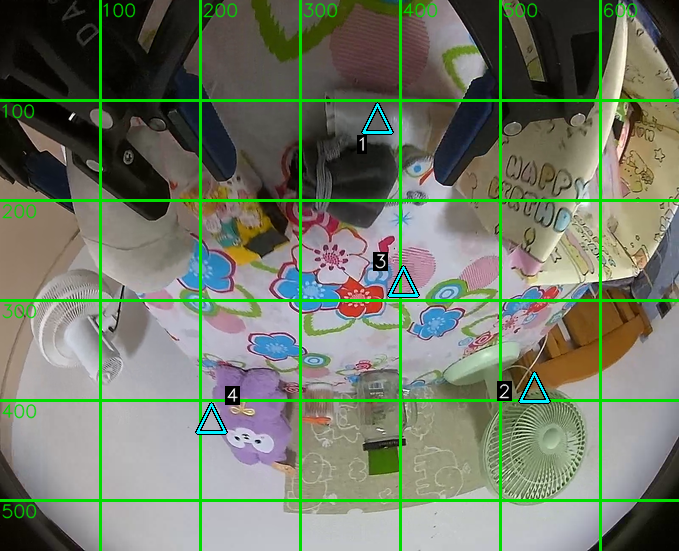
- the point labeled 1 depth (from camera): 12.6 cm.
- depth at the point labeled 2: 44.0 cm.
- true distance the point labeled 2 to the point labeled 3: 54.7 cm.
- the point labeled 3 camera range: 25.1 cm.
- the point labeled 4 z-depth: 44.9 cm.
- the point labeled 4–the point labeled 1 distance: 62.5 cm.
